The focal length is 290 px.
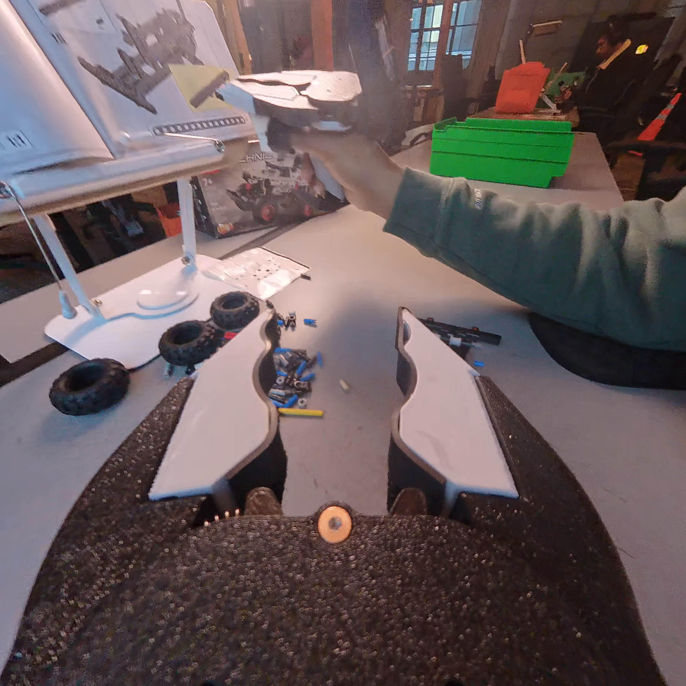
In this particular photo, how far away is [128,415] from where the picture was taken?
9.98 inches

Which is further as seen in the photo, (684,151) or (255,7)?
(684,151)

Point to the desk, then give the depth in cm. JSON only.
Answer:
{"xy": [371, 259], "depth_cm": 46.6}

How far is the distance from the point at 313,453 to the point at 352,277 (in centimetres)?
27.5

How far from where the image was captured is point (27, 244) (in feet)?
6.81

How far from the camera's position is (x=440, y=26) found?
4046mm

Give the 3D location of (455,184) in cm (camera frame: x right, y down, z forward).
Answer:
(11.4, -16.1, 29.2)

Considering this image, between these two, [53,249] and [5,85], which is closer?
[5,85]

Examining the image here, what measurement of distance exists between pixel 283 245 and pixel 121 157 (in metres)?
0.27

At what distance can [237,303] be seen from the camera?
1.163ft

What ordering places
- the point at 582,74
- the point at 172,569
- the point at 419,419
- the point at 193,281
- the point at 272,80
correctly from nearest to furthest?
1. the point at 172,569
2. the point at 419,419
3. the point at 272,80
4. the point at 193,281
5. the point at 582,74

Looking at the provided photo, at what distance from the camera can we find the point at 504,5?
12.664 ft

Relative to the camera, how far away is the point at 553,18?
12.220 feet

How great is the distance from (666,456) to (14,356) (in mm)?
614

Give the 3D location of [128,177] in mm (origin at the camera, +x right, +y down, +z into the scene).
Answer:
(-188, -145, 252)

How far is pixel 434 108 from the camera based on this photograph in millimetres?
3853

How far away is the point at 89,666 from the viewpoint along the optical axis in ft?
0.12

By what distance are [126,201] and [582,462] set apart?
8.606 feet
